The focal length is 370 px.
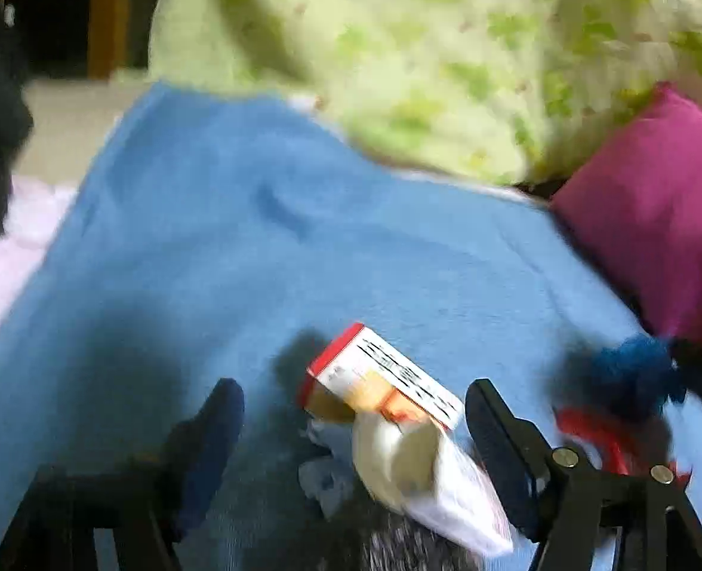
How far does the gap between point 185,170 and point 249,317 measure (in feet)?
0.63

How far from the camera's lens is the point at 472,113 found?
628mm

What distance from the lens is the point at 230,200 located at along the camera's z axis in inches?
13.95

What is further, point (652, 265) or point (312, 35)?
point (312, 35)

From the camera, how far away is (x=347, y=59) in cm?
54.5

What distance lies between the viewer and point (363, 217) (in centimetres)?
39.0

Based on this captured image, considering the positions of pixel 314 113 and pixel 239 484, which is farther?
pixel 314 113

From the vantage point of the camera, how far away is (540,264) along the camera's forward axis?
40.6 centimetres

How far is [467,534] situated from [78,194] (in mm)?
417

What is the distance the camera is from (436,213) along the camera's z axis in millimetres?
437

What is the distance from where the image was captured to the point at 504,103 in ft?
2.10

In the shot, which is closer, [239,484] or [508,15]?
[239,484]

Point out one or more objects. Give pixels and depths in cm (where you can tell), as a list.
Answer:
- white packet (467, 506)
- blue towel (293, 249): 33.3 cm

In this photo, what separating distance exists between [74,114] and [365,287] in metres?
0.48

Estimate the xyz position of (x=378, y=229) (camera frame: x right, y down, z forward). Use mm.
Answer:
(28, -58, 378)

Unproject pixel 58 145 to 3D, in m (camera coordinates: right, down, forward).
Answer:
(-0.380, -0.183, 0.337)

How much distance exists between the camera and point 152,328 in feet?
0.77

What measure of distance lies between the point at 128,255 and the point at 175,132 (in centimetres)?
15.8
